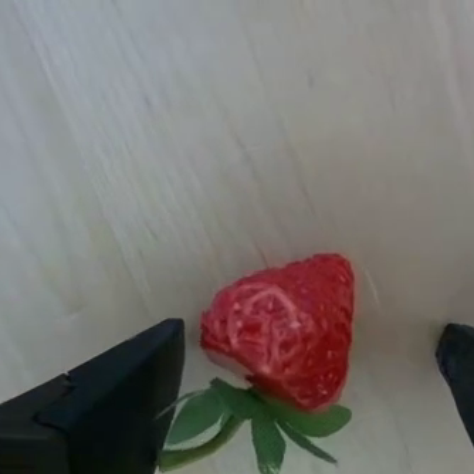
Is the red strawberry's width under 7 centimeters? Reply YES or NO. YES.
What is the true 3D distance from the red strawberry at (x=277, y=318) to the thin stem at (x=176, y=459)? roughly 5.3 centimeters
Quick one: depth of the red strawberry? Roughly 8.7 centimeters.
